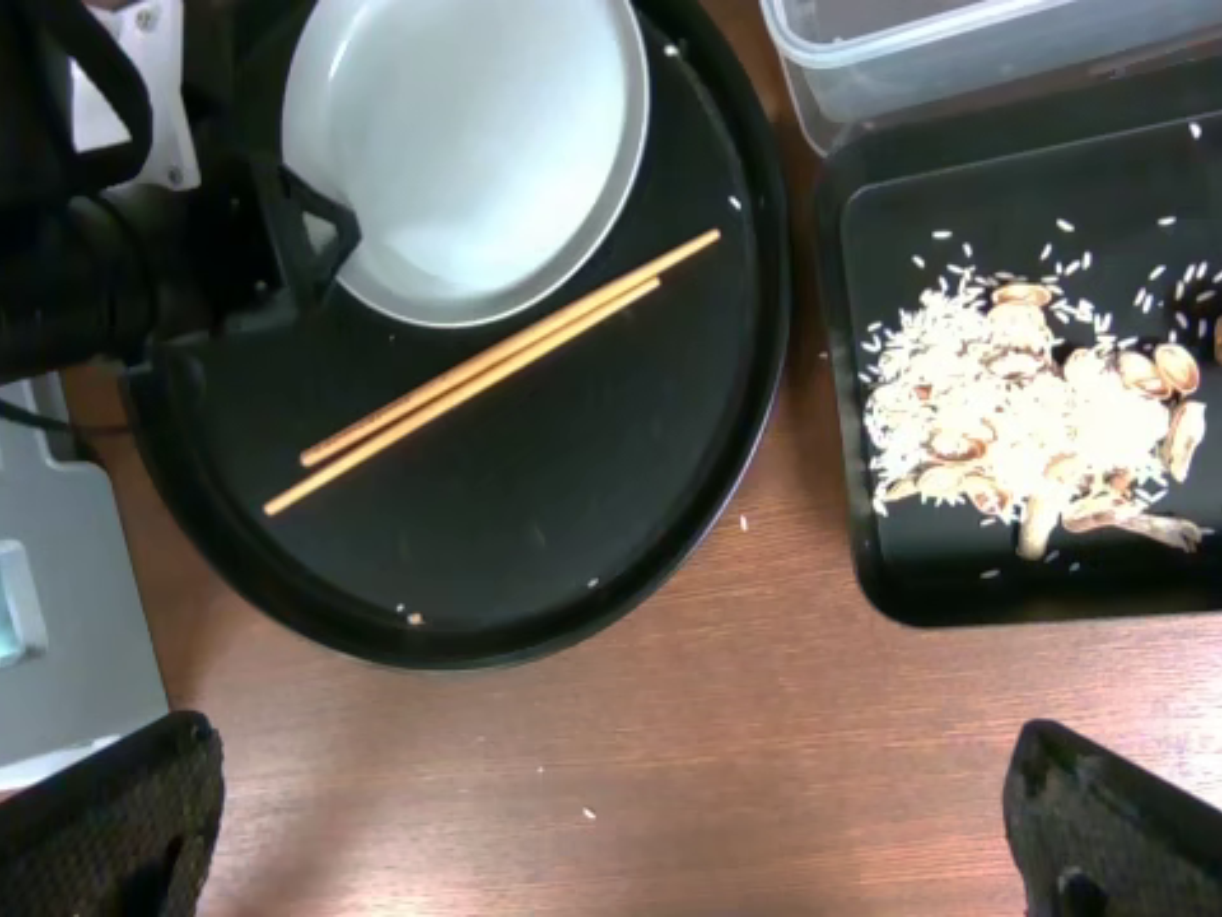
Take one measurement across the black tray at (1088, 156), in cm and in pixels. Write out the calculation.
True size ~ 19.8 cm
Edge pixels: (1121, 81), (1150, 610)
Size in the image = sqrt((1150 - 1121)**2 + (610 - 81)**2) = 530 px
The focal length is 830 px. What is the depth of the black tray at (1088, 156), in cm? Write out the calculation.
Depth = focal length * true size / size in the image = 830 * 19.8 / 530 = 31.0 cm
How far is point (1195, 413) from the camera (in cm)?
30.9
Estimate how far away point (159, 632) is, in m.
0.479
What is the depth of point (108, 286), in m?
0.263
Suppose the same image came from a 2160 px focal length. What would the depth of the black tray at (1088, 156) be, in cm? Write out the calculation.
Depth = focal length * true size / size in the image = 2160 * 19.8 / 530 = 80.7 cm
